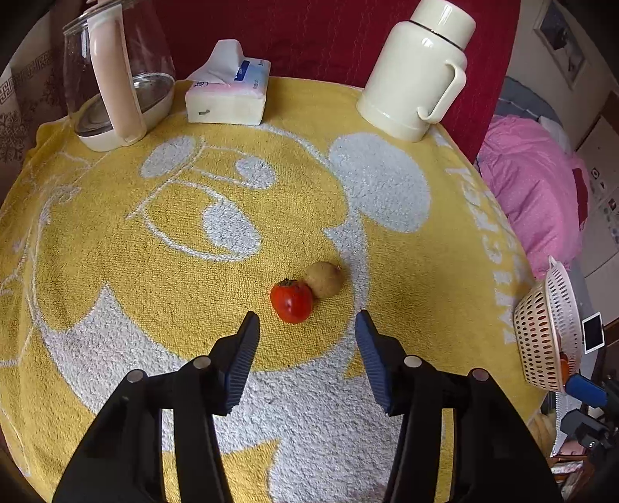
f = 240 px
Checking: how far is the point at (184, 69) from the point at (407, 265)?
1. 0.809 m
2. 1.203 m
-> 1
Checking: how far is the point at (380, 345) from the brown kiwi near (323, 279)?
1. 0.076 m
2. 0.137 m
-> 1
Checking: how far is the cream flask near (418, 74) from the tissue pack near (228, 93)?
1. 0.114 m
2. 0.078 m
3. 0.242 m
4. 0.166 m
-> 3
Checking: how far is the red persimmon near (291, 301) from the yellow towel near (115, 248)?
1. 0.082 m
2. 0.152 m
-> 2
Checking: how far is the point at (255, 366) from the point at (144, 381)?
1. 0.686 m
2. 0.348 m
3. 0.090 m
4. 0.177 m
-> 3
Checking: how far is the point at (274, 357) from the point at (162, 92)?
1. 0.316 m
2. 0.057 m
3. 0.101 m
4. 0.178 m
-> 1
